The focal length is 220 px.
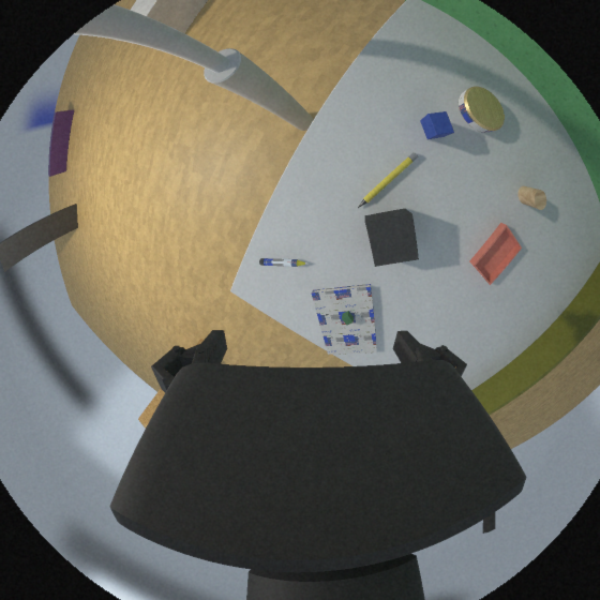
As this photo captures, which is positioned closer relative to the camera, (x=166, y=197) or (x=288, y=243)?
(x=288, y=243)

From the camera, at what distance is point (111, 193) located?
1.223 metres

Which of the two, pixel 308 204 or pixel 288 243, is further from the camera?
pixel 288 243

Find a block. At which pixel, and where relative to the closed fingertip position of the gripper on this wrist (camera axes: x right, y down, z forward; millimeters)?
(347, 317), offset (94, 12, 324)

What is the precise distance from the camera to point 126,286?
1803mm

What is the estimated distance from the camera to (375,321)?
1.565 ft

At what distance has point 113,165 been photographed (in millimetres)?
1072

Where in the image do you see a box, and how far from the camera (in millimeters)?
(392, 237), 312 millimeters

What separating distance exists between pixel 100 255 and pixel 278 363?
235.0 cm

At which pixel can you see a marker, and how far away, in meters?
[389,179], 0.305 meters

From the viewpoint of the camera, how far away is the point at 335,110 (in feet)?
0.883

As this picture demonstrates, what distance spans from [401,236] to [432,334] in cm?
28.3

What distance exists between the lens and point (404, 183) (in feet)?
1.016

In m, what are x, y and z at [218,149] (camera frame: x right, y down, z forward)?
(-0.439, -0.807, 0.913)

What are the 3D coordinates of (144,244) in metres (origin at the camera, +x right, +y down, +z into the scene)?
(-1.271, -0.450, 1.416)

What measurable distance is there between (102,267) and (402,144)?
2955 mm

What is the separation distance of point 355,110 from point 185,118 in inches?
47.05

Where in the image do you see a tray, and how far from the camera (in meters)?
(496, 253), 0.306 meters

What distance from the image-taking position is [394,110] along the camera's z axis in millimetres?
242

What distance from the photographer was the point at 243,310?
1.469 meters
